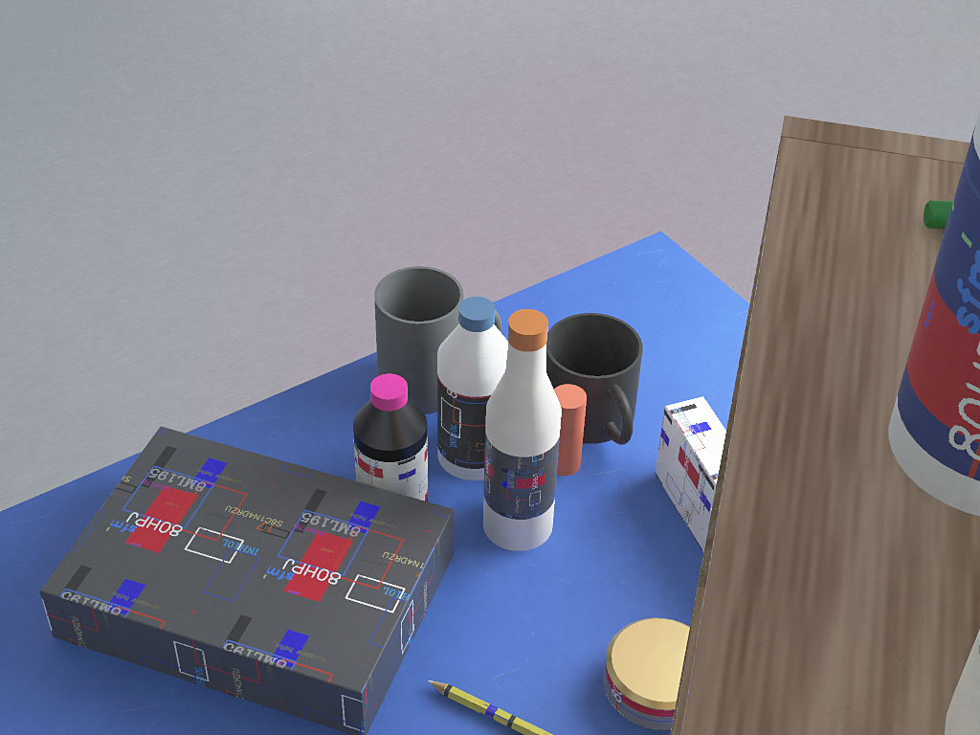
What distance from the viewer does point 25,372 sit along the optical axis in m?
2.357

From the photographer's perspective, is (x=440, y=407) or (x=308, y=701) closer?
(x=308, y=701)

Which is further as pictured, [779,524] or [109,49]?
[109,49]

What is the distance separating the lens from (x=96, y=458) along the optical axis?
2.224 metres

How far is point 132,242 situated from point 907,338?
2223mm

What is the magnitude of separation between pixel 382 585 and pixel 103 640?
0.726 feet

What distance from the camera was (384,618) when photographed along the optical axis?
112.5cm

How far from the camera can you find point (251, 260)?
2575 mm

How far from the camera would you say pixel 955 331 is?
0.439m

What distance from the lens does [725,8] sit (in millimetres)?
3250

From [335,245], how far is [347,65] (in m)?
0.594

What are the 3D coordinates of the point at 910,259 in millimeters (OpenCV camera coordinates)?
(160, -41, 566)

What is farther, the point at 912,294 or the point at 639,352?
the point at 639,352

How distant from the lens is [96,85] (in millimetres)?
2970

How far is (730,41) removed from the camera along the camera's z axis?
3.147m

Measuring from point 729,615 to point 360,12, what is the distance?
2.907 meters

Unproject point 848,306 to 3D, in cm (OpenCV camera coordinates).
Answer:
(13.2, -2.2, 54.5)
